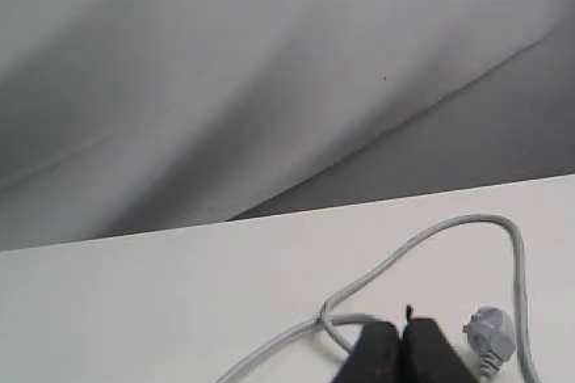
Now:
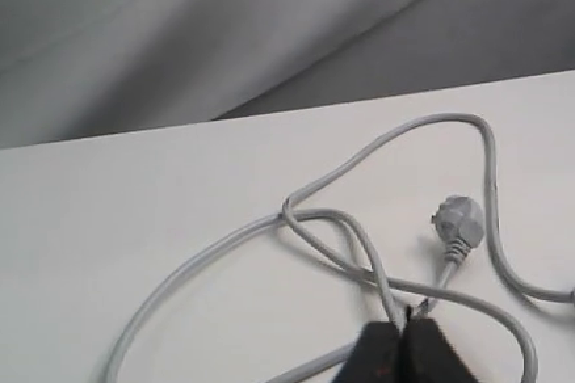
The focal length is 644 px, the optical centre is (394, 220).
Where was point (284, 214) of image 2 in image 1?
[321, 318]
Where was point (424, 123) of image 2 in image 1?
[455, 224]
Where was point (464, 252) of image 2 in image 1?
[495, 366]
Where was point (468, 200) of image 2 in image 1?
[498, 311]
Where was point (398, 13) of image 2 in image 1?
[428, 109]
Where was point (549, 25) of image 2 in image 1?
[573, 119]
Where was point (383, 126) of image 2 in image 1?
[416, 227]
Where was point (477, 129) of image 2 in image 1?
[505, 231]
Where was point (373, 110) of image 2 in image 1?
[405, 210]
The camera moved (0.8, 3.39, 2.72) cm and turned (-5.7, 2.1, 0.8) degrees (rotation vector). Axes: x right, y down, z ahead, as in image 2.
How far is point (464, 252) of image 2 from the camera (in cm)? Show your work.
Match in image 1: (495, 366)
Lens distortion: small
Corrected for the turn = (495, 366) rotated by (5.7, -2.1, -0.8) degrees = (471, 298)
Shift in y = 298 - 252 = 46 px
Pixels from centre = 298 - 220 = 78 px
Depth = (focal length * move down - pixels from centre * move ahead) / shift = (644 * 3.39 - 78 * 2.72) / 46 = (2183.16 - 212.16) / 46 = 1971 / 46 = 42.8 cm
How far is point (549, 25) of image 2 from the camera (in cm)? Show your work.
Match in image 1: (573, 119)
Lens distortion: small
Corrected for the turn = (573, 119) rotated by (5.7, -2.1, -0.8) degrees = (549, 51)
Shift in y = 51 - 25 = 26 px
Pixels from centre = 51 - 220 = -169 px
Depth = (focal length * move down - pixels from centre * move ahead) / shift = (644 * 3.39 - (-169) * 2.72) / 26 = (2183.16 - (-459.68)) / 26 = 2642.84 / 26 = 101.6 cm
